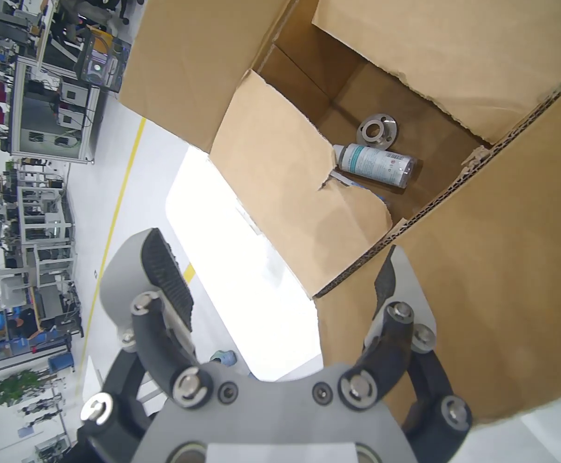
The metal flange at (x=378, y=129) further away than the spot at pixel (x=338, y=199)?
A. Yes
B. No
A. Yes
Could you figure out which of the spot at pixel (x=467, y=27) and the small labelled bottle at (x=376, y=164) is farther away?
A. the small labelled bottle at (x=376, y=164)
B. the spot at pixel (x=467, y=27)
A. the small labelled bottle at (x=376, y=164)
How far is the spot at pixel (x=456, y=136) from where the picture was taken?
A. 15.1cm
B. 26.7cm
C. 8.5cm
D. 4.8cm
B. 26.7cm
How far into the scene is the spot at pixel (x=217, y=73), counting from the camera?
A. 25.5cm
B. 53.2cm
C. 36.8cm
A. 25.5cm
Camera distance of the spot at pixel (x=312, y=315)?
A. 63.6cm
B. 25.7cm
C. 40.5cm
C. 40.5cm
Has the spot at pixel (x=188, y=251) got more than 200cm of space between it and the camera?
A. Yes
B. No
B. No
